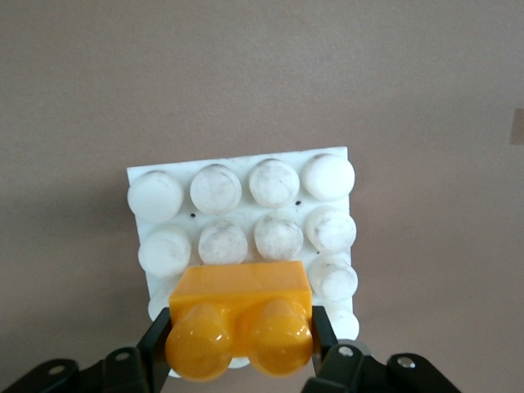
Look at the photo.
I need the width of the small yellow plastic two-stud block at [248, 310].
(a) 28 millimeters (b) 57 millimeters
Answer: b
